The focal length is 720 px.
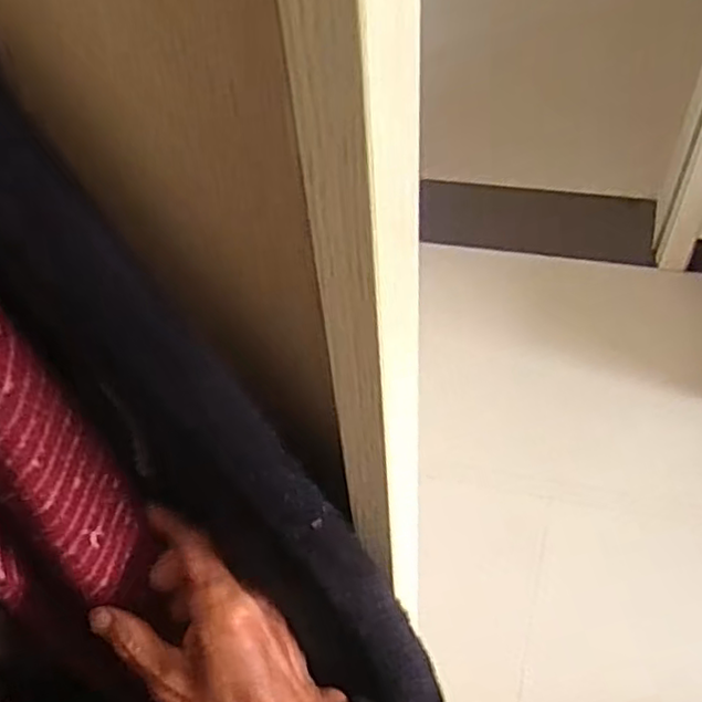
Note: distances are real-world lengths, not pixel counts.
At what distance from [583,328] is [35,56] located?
1979mm

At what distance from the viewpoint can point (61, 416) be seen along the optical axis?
287 millimetres

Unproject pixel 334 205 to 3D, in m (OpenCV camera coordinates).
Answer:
(-0.004, -0.035, 0.200)

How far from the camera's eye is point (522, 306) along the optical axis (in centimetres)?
212.1

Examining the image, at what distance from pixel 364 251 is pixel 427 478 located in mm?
1656

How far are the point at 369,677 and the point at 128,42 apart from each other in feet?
0.903

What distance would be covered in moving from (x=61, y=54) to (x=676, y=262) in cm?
187.2

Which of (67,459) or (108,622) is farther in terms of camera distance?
(108,622)

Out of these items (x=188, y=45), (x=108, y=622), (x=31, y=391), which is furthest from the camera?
(x=108, y=622)

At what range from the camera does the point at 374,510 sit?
304mm

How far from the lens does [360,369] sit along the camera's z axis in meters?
0.243

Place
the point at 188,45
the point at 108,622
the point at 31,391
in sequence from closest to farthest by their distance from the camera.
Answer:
the point at 188,45 → the point at 31,391 → the point at 108,622

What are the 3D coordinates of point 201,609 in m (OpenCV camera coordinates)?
(-0.069, 0.119, 0.314)

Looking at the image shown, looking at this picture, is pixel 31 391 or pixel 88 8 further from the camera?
pixel 31 391

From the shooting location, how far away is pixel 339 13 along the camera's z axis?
0.547 ft

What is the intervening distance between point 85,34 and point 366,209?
0.102m

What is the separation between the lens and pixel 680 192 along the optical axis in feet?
6.006

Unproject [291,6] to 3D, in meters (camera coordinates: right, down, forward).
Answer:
(-0.012, -0.067, 0.168)

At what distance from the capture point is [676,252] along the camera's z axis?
1.872 metres

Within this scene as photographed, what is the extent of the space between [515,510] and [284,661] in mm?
1549

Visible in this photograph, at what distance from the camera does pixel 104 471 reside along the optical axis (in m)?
0.315

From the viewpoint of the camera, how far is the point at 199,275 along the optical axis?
11.19 inches

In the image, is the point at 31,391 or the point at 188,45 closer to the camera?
the point at 188,45
